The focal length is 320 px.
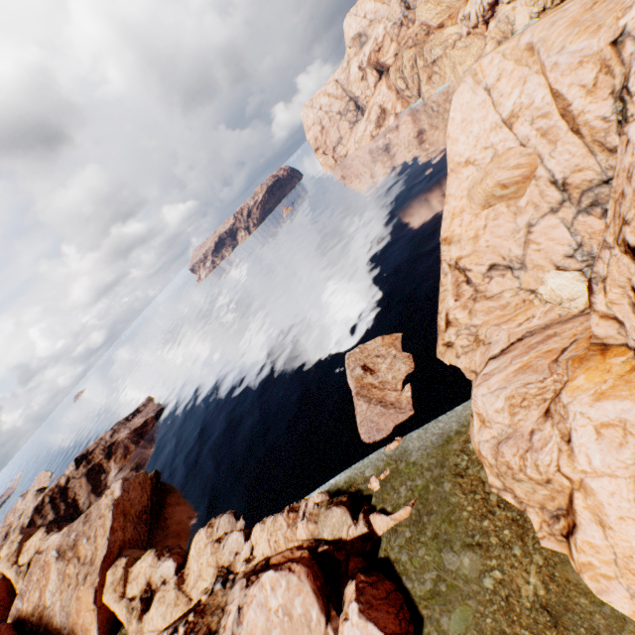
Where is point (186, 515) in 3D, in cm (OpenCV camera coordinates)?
(-1956, 2946, 4725)

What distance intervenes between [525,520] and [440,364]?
16754mm

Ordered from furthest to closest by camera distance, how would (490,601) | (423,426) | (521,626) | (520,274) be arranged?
1. (423,426)
2. (520,274)
3. (490,601)
4. (521,626)

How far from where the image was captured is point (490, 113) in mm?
23828

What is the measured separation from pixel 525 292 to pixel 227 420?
1986 inches

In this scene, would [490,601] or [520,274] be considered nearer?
[490,601]

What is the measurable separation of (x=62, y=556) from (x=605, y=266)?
75.1 metres

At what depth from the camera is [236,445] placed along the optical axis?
5016cm

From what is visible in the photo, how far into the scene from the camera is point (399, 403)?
3322cm

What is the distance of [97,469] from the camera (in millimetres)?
78938

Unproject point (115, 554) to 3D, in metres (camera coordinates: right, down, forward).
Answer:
(-28.18, 33.03, 44.31)

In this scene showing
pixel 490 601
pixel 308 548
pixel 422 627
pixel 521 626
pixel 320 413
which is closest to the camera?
pixel 521 626

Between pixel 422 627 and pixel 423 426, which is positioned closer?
pixel 422 627

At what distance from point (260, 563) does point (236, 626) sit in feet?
15.9

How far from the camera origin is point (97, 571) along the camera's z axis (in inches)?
1651

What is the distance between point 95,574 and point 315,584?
39713 mm

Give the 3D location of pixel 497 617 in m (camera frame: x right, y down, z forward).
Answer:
(8.81, 14.68, 15.53)

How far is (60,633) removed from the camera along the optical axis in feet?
139

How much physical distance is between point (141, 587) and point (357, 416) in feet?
108

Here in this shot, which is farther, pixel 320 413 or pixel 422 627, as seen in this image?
pixel 320 413

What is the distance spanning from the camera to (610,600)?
1336 cm

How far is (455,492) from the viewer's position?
22.0 m

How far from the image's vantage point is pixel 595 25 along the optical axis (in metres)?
15.5
